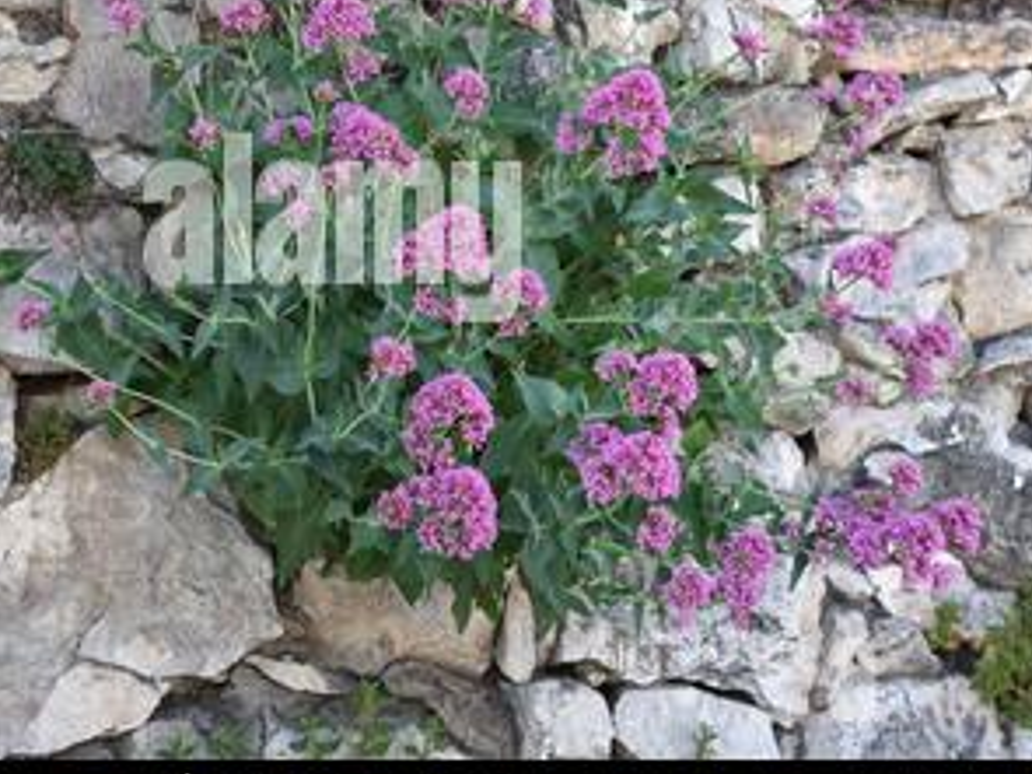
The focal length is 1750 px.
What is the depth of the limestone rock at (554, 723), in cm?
302.5
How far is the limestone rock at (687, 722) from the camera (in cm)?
309.4
